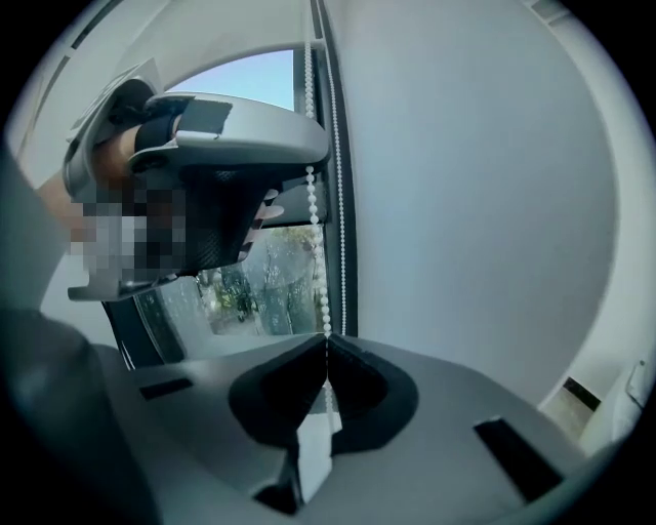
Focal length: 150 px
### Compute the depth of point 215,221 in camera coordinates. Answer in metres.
The camera is 0.10 m from point 215,221.

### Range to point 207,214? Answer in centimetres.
It's roughly 10 cm from the lens.

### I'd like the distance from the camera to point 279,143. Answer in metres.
Close to 0.07 m.

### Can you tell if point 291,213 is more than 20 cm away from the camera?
yes

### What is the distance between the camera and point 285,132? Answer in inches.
Close to 3 in.

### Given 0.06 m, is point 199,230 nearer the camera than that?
no

